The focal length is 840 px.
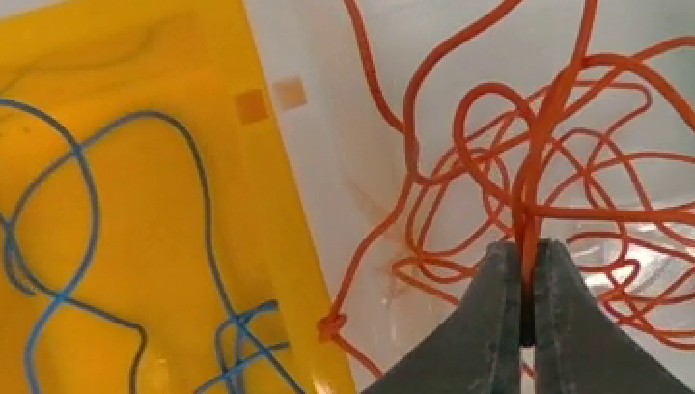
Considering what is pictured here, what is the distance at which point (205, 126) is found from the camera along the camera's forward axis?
274mm

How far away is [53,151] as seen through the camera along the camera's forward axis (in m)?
0.28

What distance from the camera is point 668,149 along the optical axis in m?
0.24

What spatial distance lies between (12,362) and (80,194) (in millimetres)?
52

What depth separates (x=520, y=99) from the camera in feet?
0.79

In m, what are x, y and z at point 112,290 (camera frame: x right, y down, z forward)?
(-0.070, 0.029, 0.283)

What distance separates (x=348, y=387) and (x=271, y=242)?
0.121 ft

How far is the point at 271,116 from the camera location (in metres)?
0.19

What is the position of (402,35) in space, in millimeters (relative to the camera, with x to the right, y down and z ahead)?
(18, -50, 261)

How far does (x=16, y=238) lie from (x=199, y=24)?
11.7cm

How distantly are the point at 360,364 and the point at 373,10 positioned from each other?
0.12 metres

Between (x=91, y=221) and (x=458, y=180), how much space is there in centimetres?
11.4

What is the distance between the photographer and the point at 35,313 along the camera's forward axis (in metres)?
0.28

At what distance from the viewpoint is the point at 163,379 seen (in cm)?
28.1

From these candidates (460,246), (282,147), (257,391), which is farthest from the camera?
(257,391)

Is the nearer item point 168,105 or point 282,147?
point 282,147

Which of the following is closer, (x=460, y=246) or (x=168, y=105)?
(x=460, y=246)

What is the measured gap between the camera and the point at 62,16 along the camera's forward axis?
202 millimetres

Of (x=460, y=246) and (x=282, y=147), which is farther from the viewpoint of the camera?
(x=460, y=246)

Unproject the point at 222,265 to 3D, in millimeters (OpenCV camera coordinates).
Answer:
(-37, 21, 276)

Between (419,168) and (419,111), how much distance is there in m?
0.02

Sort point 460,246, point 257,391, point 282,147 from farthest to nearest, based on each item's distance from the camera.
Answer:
point 257,391
point 460,246
point 282,147

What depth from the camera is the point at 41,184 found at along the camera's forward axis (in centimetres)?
28.4
